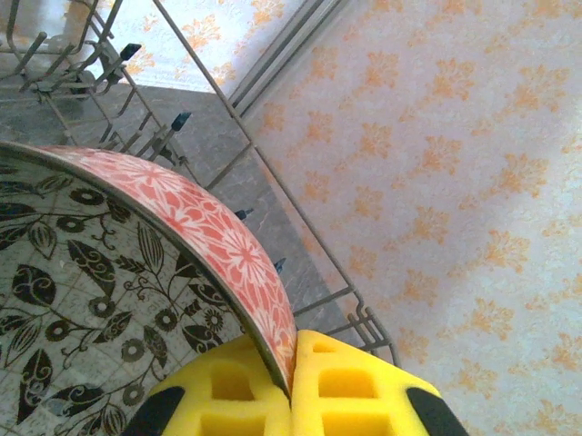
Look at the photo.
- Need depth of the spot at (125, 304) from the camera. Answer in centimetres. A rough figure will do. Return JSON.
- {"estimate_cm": 13}
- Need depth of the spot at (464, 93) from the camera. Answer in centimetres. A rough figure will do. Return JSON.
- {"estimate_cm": 43}
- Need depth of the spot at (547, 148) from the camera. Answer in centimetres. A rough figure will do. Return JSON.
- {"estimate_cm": 39}
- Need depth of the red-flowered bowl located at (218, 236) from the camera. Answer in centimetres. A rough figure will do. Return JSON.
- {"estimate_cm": 7}
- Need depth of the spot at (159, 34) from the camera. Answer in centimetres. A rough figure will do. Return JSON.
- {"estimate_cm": 42}
